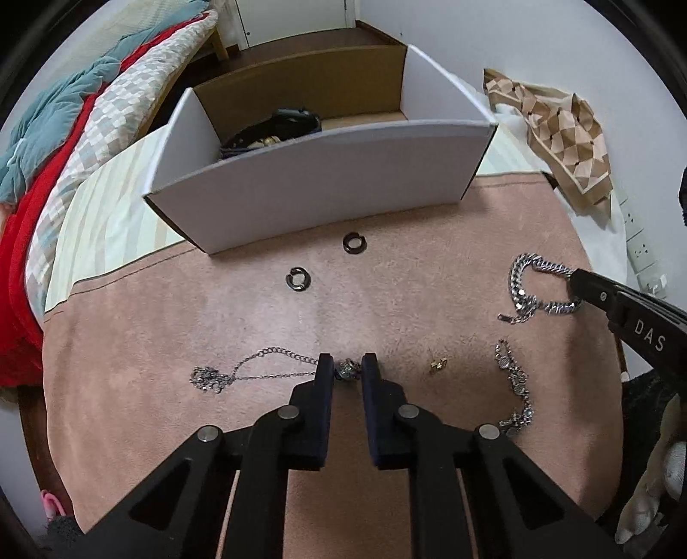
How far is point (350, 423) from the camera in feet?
0.41

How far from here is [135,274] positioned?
0.528 ft

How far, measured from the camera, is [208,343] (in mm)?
143

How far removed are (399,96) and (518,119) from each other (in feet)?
1.99

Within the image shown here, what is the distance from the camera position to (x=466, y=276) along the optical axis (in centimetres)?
14.9

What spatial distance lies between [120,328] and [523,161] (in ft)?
1.22

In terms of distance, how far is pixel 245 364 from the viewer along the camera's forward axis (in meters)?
0.14

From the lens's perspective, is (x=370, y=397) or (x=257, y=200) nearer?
(x=370, y=397)

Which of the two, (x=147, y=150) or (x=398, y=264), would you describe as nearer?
(x=398, y=264)

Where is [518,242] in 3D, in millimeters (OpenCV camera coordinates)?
(122, -35, 155)

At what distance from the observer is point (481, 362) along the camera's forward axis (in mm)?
133

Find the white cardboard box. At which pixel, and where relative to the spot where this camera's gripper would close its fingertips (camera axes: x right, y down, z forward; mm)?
(326,172), offset (-9, -92, -12)

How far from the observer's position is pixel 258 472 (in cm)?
5.0

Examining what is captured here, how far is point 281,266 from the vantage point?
0.511 ft

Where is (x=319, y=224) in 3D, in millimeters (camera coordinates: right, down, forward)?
(-16, -42, 161)

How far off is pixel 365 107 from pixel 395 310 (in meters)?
0.18

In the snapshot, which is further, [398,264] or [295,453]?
[398,264]

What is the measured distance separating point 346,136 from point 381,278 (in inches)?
3.18
